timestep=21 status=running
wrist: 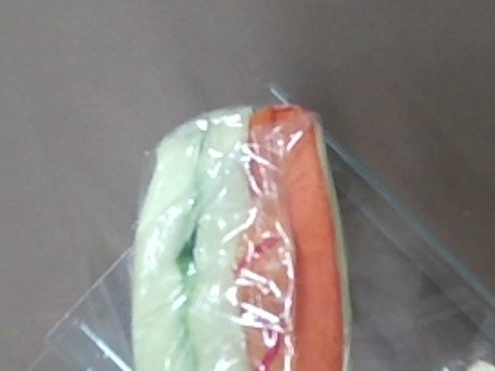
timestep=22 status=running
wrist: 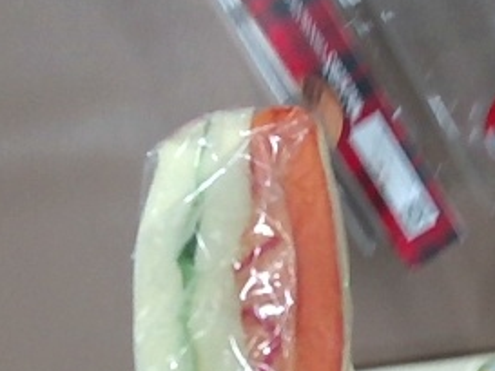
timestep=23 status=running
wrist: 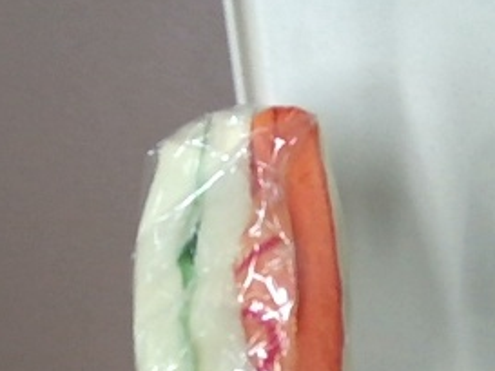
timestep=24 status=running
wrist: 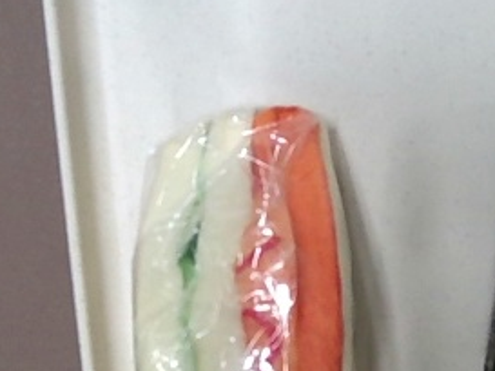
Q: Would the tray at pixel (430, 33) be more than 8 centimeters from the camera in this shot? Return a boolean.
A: True
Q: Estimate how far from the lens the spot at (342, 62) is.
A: ~19.0 centimeters
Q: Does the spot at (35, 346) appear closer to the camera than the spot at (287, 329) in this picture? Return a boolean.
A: False
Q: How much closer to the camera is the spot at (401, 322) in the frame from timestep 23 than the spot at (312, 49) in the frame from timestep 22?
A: 11.0 centimeters
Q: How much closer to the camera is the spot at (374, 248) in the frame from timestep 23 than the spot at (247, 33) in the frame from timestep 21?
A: 12.4 centimeters
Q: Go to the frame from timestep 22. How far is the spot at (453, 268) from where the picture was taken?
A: ~52.8 centimeters
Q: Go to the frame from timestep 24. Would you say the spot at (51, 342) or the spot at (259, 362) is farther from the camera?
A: The spot at (51, 342)
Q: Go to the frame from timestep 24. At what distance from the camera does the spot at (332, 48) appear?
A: ~19.0 centimeters
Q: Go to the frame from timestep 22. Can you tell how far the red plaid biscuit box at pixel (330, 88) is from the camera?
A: ~40.3 centimeters
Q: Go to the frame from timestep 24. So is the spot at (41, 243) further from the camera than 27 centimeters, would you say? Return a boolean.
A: False
